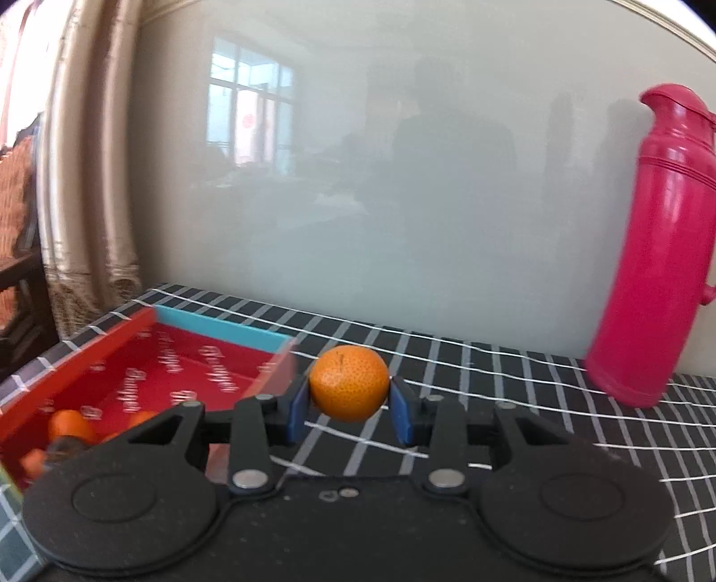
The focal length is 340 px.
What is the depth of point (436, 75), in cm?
33.3
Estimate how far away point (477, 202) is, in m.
0.379
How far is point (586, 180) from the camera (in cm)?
32.1
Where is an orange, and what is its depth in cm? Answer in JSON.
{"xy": [349, 380], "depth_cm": 12.5}
